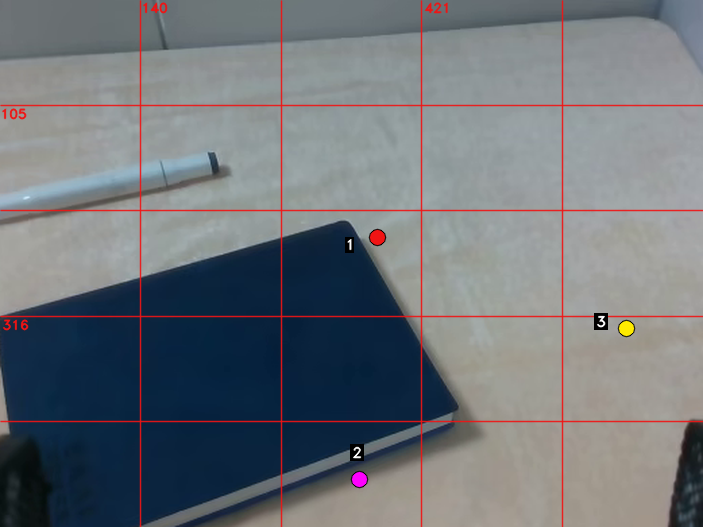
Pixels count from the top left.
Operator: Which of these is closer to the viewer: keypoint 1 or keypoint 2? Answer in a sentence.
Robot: Looking at keypoint 1 and keypoint 2, the camera sits closer to keypoint 2.
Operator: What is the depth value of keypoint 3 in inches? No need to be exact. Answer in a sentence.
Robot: Keypoint 3 is at a depth of 18 inches.
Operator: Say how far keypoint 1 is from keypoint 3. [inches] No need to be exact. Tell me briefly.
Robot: Straight-line distance, keypoint 1 to keypoint 3: 6 inches.
